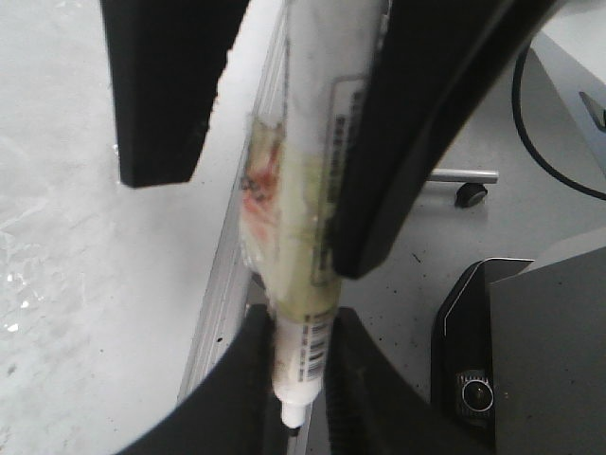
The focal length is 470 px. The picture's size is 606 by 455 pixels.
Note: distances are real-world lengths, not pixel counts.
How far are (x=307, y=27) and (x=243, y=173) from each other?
0.04m

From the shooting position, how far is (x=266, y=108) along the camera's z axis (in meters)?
0.26

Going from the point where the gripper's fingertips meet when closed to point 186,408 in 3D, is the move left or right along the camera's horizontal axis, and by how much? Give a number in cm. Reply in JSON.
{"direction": "left", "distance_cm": 1.8}

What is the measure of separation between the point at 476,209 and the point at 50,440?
1.12 metres

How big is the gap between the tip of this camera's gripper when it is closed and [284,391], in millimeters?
12

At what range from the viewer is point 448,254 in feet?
3.68

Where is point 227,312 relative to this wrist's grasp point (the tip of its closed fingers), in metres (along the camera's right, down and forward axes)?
(-0.034, 0.014, 0.097)

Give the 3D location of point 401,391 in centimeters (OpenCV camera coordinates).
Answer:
(1.6, 3.0, 7.8)

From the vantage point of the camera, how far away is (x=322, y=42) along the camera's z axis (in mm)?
66

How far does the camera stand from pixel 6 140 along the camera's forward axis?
0.589 ft

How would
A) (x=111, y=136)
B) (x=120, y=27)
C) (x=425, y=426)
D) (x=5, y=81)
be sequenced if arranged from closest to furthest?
(x=425, y=426)
(x=120, y=27)
(x=5, y=81)
(x=111, y=136)

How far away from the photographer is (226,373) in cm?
8.2

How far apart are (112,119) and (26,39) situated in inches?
1.73

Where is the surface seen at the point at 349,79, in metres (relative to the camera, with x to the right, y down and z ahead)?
(0.007, -0.019, 0.069)

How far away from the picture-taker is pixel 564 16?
1.206ft

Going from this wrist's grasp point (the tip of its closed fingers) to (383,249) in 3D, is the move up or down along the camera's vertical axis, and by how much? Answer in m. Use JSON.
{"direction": "up", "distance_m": 0.025}

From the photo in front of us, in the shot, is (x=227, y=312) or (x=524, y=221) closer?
(x=227, y=312)

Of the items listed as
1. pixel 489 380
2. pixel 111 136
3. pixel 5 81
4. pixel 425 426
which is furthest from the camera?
pixel 489 380

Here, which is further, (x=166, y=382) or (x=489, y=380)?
(x=489, y=380)

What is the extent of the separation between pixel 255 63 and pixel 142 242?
0.12 metres

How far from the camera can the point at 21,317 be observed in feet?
0.56

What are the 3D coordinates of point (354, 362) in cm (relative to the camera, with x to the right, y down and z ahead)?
(0.9, 2.8, 8.6)

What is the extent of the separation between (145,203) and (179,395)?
0.272 ft

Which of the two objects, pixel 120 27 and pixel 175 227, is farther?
pixel 175 227

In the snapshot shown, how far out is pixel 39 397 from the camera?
167 millimetres

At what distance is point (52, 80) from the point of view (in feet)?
0.64

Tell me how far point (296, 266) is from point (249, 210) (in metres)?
0.02
